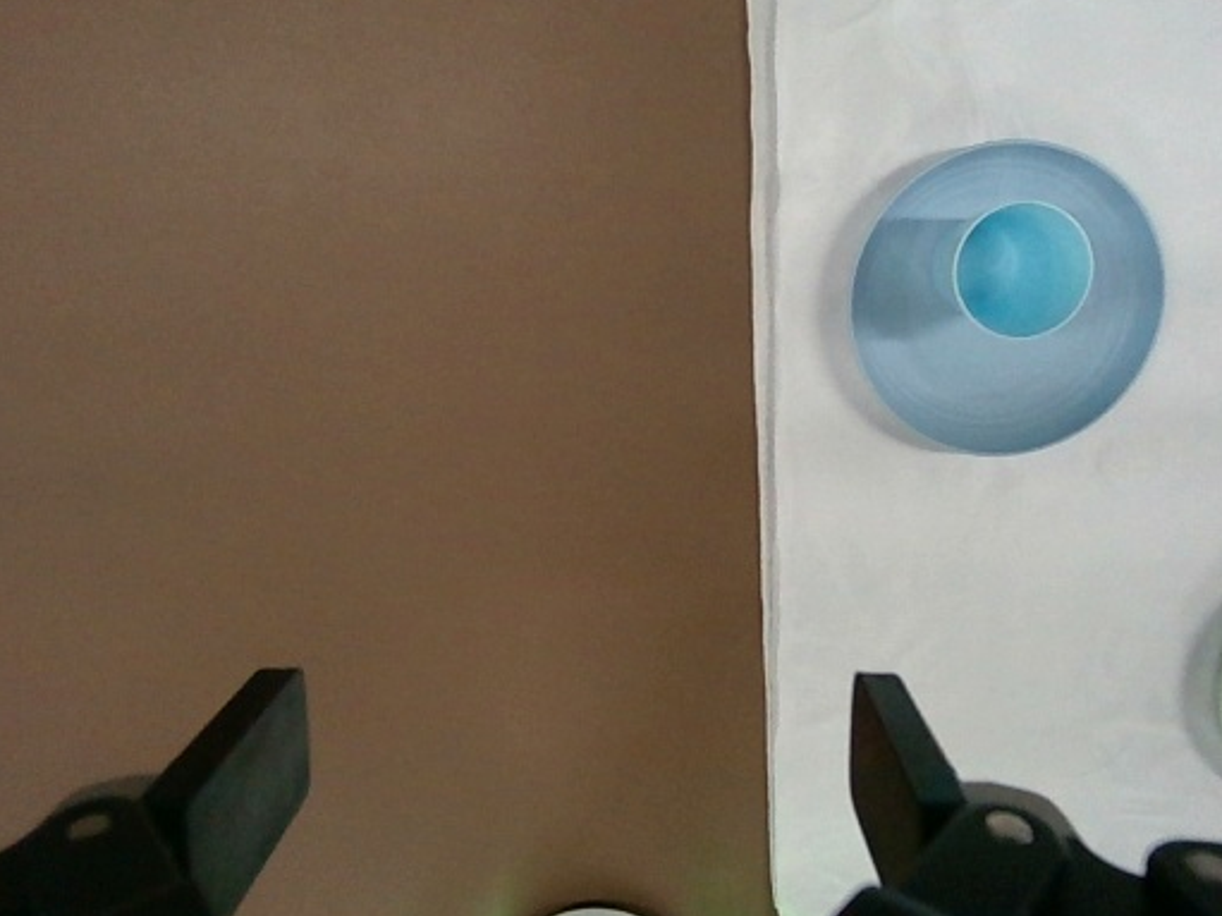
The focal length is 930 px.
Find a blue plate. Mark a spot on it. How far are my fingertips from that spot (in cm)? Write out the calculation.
Where the fingertips would meet: at (578, 726), depth ≈ 16.4 cm
Blue plate: at (972, 388), depth ≈ 60.6 cm
Forward = object depth - fingertip depth = 60.6 - 16.4 = 44.2 cm
Right of the fingertips ≈ 23.0 cm
Down from the fingertips ≈ -5.4 cm
Distance = √(forward² + right² + down²) = √(44.2² + 23.0² + (-5.4)²) = 50.1 cm
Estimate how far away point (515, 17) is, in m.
0.571
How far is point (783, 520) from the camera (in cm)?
63.0
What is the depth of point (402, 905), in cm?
68.5
